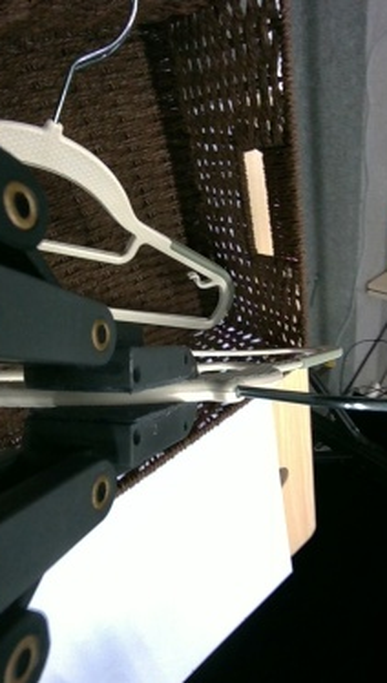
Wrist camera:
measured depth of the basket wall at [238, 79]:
26.3 centimeters
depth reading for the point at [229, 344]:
37.0 centimeters
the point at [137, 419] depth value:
7.9 centimeters
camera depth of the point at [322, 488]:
150.8 centimeters
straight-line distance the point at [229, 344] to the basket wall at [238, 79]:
20.4 centimeters
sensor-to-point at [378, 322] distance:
194.0 centimeters
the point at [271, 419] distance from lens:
54.7 centimeters
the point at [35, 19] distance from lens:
19.8 centimeters
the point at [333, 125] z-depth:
132.1 centimeters
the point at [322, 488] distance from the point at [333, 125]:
129.2 centimeters
